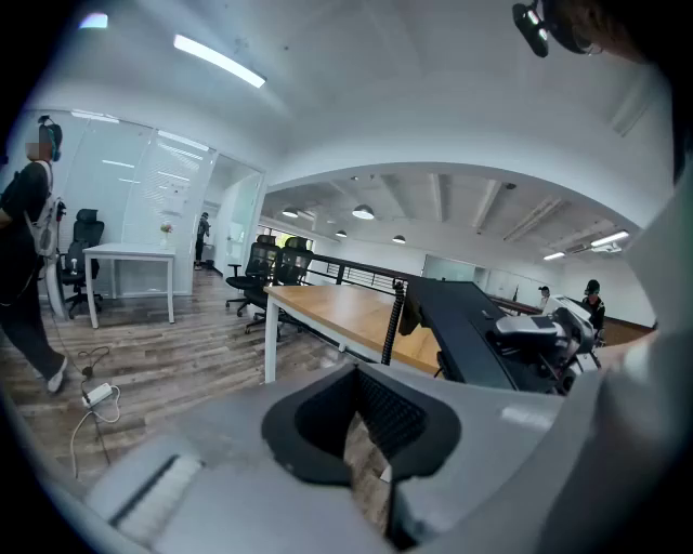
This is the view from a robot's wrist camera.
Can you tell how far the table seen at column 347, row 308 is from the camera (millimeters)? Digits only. 778
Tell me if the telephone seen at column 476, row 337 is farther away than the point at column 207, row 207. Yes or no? No.
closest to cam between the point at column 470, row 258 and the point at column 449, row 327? point at column 449, row 327
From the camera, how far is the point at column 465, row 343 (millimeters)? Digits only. 139
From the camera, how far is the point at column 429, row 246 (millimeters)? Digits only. 5606
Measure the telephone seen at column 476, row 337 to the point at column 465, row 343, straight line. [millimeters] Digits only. 19
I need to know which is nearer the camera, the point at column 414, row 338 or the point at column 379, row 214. point at column 414, row 338
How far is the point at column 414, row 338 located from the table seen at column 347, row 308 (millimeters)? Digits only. 334
